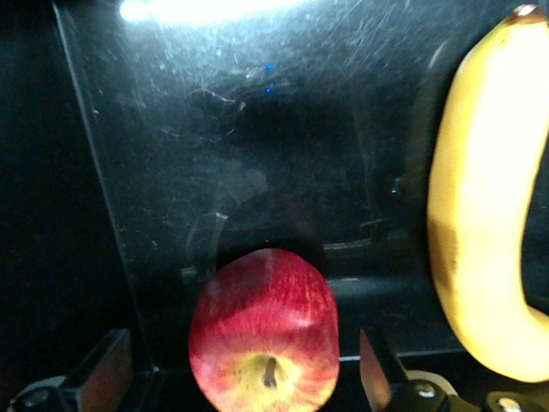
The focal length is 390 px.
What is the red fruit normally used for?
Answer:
It is normally eaten, either raw or prepared in dishes such as pies.
I want to touch the apple at 263,336. How should I move, in my own frame? (Unit: meters)
Answer:
0.007m right, 0.006m up, 0.012m back.
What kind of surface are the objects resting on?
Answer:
A scratched, shiny black surface
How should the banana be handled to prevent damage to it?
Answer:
It should be gripped gently around its middle, as firm pressure may bruise it.
